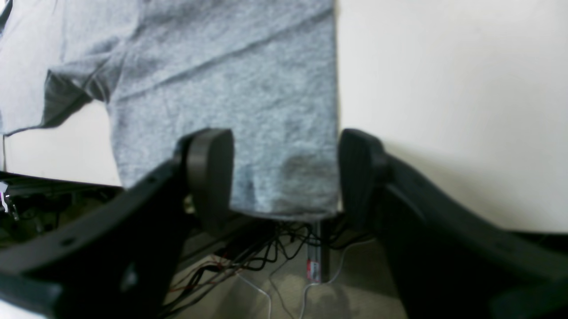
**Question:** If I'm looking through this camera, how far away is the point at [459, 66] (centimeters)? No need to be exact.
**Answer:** 10

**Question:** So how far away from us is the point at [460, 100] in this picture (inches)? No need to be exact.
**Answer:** 4

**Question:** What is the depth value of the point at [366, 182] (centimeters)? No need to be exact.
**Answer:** 8

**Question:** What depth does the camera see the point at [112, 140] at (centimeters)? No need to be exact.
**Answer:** 20

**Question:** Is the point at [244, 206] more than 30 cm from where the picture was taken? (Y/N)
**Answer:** N

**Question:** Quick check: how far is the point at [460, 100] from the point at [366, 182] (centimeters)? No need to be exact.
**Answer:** 6

